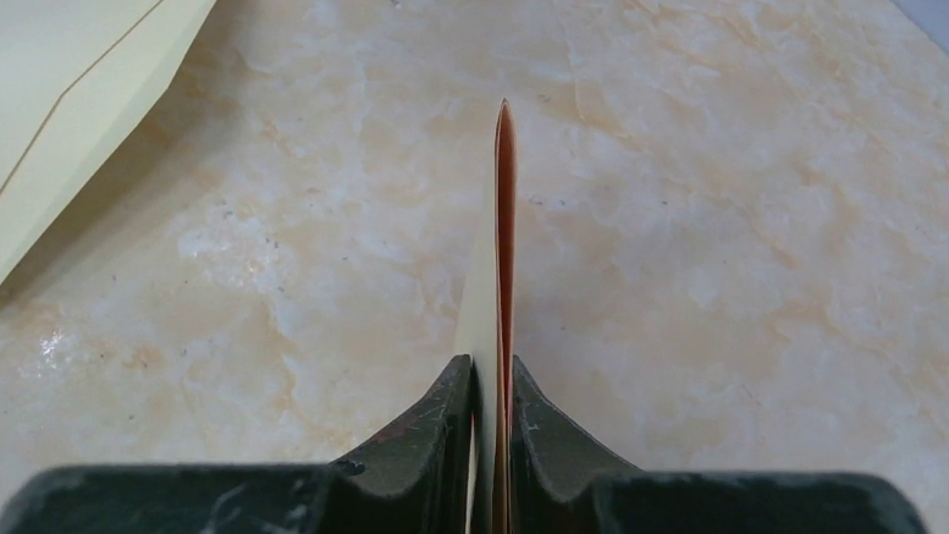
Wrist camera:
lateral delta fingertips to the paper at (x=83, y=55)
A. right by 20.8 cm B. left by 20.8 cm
B.
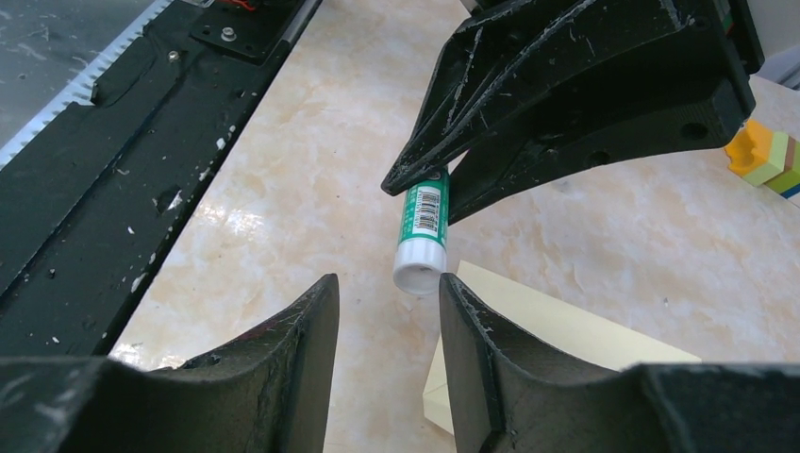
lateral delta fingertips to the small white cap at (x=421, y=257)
right by 1.1 cm
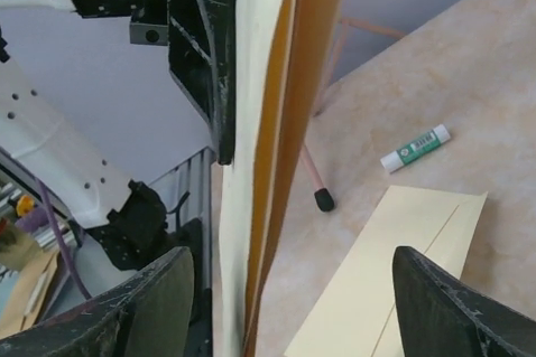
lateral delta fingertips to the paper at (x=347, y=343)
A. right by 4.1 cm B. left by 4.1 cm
A.
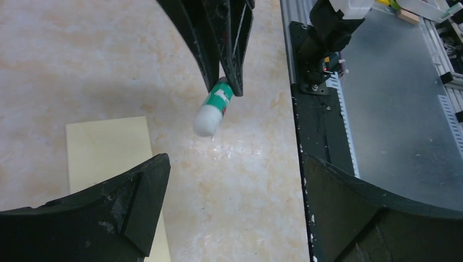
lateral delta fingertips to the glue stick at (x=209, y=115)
left by 1.8 cm
